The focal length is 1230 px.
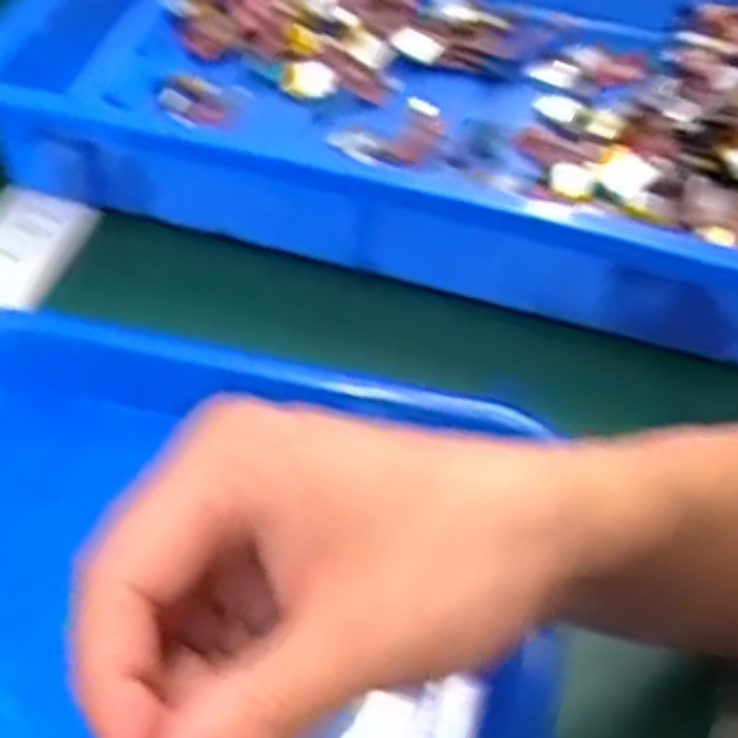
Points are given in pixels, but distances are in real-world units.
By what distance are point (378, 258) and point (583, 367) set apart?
0.098m

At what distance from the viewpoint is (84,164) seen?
1.715 feet

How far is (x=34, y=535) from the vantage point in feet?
1.424

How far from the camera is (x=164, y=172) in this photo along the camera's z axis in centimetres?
51.0

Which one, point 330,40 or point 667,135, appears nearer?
point 667,135

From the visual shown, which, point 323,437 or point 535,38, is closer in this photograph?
point 323,437

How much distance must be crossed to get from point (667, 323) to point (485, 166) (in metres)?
0.113

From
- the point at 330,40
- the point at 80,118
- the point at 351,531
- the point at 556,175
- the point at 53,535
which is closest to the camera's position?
the point at 351,531

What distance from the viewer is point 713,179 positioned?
543 mm

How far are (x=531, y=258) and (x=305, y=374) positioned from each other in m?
0.102

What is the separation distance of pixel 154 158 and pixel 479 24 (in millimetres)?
216

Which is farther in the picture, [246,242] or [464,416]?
[246,242]

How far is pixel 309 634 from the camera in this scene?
256mm

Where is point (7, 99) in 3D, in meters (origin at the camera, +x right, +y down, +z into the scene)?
(-0.151, -0.113, 0.501)

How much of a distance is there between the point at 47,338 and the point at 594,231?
0.682 feet

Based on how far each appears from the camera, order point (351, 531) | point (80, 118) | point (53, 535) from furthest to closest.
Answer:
point (80, 118)
point (53, 535)
point (351, 531)

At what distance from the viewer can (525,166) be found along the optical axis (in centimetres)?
56.8

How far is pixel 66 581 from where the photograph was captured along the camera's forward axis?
0.426m

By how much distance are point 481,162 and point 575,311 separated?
0.292 feet

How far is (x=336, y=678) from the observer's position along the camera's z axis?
25.7 centimetres

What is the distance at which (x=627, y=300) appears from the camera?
49.4cm

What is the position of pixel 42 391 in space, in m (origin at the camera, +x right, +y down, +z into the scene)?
(-0.124, 0.008, 0.457)

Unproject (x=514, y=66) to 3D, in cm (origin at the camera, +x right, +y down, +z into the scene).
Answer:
(7.0, -14.9, 62.1)
